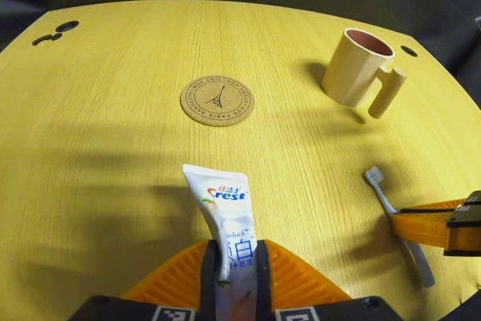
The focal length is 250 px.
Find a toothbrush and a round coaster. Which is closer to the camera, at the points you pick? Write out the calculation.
Toothbrush: pixel (374, 174), depth ~ 26.9 cm
Round coaster: pixel (217, 98), depth ~ 31.1 cm
Comparison: 26.9 < 31.1
Closer: toothbrush
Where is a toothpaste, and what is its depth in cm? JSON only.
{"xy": [220, 189], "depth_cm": 13.9}
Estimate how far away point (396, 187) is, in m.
0.269
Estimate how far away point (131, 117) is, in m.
0.273
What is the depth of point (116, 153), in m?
0.239
